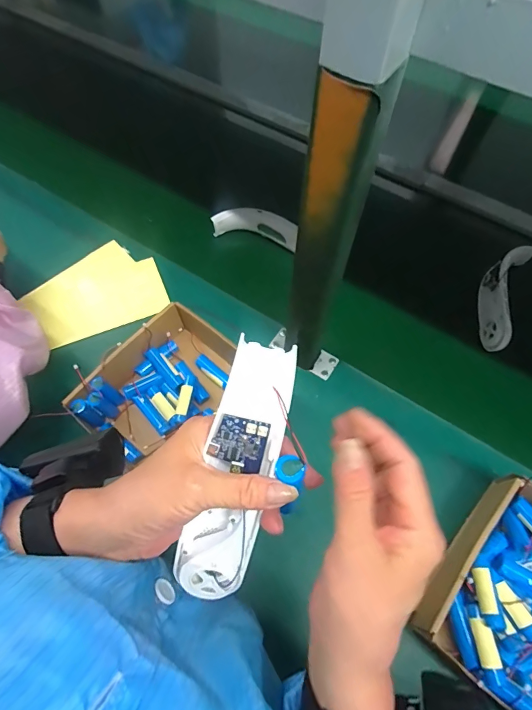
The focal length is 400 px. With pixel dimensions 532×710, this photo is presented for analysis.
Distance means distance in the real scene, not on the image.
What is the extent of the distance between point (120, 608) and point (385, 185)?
1.47 metres

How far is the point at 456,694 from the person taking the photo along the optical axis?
8.14 inches

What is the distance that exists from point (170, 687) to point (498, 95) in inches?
42.86

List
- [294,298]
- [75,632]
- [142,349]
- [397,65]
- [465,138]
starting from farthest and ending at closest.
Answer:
[465,138] → [142,349] → [294,298] → [397,65] → [75,632]

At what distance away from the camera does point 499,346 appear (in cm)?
54.8

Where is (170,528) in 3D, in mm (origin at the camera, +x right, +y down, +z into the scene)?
(-58, 105, 239)

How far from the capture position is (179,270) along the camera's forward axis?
65.2 cm

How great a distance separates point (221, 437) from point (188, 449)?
0.070 feet

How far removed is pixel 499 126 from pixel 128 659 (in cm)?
110.4

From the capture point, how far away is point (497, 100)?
841 millimetres

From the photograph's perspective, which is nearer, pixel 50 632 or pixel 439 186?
pixel 50 632

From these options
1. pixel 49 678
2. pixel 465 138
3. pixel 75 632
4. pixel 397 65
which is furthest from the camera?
pixel 465 138

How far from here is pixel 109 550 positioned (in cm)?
24.3

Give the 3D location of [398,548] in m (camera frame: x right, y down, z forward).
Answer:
(0.068, 0.100, 0.207)

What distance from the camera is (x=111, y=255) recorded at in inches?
25.23

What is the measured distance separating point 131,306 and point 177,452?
46.0cm

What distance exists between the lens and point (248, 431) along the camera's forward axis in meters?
0.25

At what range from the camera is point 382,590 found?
19.8cm

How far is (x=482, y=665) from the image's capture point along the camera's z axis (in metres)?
0.37

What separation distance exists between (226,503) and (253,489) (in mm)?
18

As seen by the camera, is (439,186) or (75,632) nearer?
(75,632)

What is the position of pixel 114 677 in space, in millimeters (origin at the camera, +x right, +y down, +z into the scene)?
(-71, 151, 185)

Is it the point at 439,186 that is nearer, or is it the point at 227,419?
the point at 227,419
